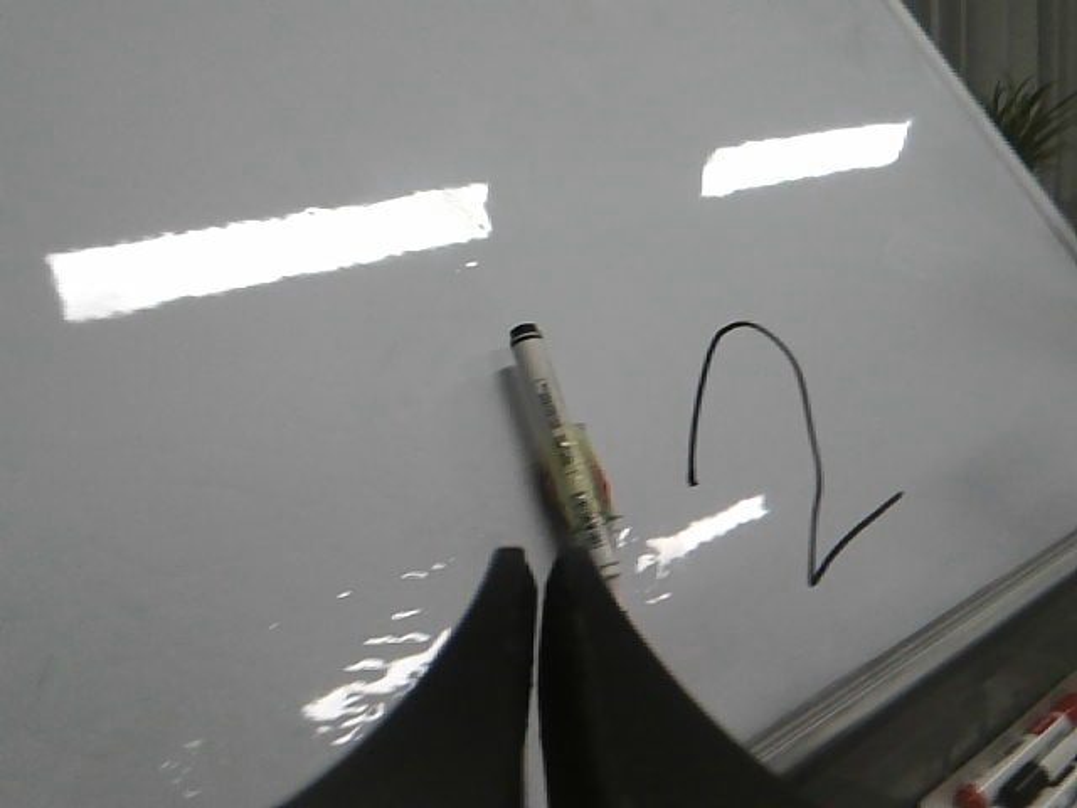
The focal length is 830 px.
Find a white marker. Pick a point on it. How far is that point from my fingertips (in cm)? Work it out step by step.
Where the fingertips would meet: at (536, 606), depth ≈ 11.6 cm
White marker: at (574, 472), depth ≈ 34.4 cm
Ahead = object depth - fingertip depth = 34.4 - 11.6 = 22.8 cm
Right of the fingertips ≈ 1.5 cm
Down from the fingertips ≈ 0.9 cm
Straight-line distance = sqrt(ahead^2 + right^2 + down^2) = sqrt(22.8^2 + 1.5^2 + 0.9^2) = 22.9 cm
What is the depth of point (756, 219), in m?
0.508
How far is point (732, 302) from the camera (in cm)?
46.7
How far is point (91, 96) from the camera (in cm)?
35.9
